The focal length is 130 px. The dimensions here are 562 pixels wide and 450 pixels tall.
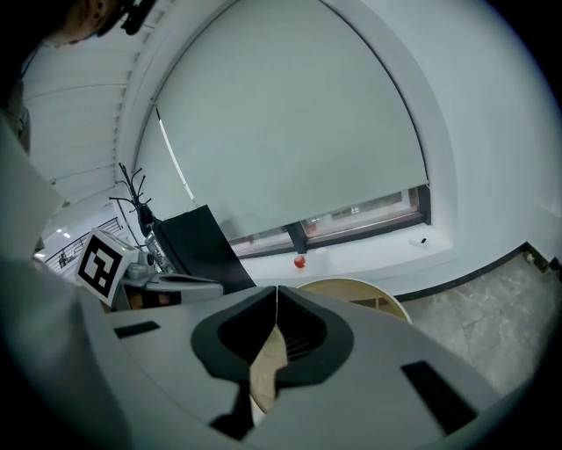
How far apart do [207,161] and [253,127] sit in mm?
478

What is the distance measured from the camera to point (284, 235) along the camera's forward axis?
1.305 m

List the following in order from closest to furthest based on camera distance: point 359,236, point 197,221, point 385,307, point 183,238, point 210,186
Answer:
1. point 385,307
2. point 183,238
3. point 197,221
4. point 359,236
5. point 210,186

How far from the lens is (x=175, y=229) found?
61.5 centimetres

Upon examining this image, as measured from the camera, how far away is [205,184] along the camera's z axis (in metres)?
1.021

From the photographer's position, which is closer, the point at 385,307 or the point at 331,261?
the point at 385,307

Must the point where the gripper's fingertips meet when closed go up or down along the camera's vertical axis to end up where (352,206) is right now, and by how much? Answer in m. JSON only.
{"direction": "up", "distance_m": 0.142}

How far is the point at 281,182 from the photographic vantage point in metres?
0.781

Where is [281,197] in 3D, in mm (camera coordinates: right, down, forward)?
(6, -156, 823)

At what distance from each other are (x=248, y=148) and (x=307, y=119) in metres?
0.390

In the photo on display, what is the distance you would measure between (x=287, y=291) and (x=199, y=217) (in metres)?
0.855

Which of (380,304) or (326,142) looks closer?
(380,304)

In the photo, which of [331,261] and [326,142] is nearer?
[326,142]

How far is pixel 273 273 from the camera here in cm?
94.3

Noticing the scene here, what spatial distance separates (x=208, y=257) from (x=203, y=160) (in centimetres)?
75.7

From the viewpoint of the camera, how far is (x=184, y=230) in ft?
2.180

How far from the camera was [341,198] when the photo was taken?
27.05 inches

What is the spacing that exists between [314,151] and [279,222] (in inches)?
19.64

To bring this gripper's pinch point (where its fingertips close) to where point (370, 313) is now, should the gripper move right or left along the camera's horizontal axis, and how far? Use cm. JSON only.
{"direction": "right", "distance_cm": 5.3}

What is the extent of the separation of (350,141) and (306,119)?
247mm

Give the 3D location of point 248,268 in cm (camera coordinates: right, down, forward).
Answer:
(-29.3, 43.1, 117.9)

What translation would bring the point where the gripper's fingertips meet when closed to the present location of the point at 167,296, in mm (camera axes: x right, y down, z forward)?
(-131, 38, 14)

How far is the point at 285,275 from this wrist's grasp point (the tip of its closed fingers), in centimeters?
82.5

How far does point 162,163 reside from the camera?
3.815 ft

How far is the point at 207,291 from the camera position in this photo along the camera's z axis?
0.160 m

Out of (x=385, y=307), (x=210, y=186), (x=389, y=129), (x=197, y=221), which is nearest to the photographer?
(x=385, y=307)

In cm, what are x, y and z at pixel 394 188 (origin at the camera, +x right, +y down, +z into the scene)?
(59.2, -17.4, 55.3)
